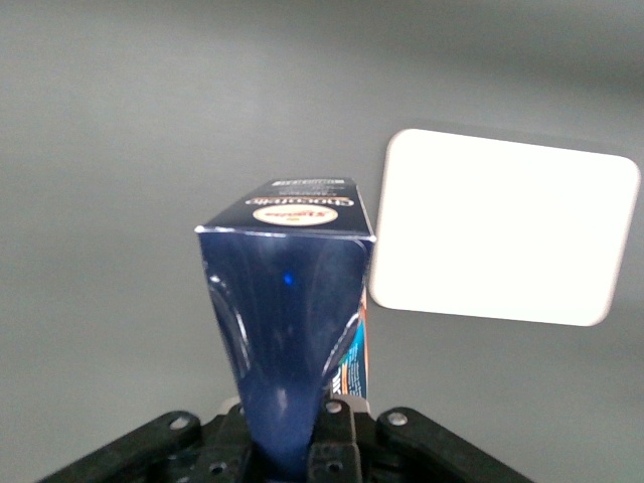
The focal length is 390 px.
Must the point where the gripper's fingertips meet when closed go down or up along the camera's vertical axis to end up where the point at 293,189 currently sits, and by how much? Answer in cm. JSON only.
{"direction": "up", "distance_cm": 7.2}

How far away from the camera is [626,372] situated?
58.9 cm

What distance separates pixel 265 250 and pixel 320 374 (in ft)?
0.12

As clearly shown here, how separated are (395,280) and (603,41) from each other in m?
0.41

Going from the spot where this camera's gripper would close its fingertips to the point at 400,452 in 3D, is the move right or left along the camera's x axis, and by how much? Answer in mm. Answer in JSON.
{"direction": "right", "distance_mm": 32}

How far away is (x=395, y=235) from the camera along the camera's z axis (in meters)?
0.53

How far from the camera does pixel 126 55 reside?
1.583ft

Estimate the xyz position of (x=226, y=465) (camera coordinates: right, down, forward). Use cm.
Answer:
(-2.2, 4.8, 8.6)

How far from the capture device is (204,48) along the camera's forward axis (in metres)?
0.49

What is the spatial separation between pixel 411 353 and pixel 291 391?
1.628 feet

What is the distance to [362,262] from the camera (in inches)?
3.48

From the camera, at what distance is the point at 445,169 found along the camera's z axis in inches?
20.24

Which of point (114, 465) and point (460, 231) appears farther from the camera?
point (460, 231)

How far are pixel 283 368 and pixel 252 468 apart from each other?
0.078 feet

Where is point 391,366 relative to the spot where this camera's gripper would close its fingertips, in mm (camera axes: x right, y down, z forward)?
(109, 121, 399)

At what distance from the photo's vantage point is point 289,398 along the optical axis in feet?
0.32

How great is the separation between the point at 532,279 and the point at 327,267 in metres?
0.55

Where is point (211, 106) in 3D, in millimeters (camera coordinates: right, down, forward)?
(-145, -180, 498)

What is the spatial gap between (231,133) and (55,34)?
0.24 metres

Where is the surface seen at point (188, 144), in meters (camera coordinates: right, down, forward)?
(-0.177, -0.133, 0.505)

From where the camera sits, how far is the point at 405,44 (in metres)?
0.49

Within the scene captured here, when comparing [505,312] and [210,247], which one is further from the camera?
[505,312]

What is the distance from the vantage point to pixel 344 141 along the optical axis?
0.51 m

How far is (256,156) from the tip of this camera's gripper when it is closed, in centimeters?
39.6

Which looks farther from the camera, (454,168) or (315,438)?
(454,168)
